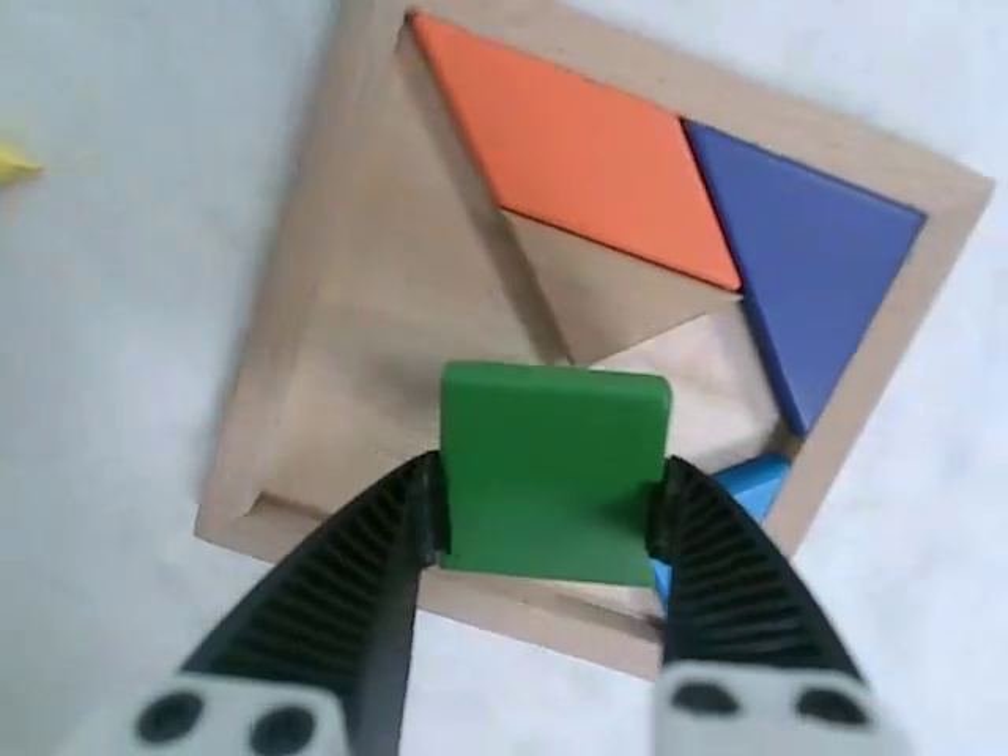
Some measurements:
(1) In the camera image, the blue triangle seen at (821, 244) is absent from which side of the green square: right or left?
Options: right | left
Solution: left
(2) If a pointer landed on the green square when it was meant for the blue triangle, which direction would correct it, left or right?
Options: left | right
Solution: right
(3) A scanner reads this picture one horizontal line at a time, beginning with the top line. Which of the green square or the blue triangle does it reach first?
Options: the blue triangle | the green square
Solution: the blue triangle
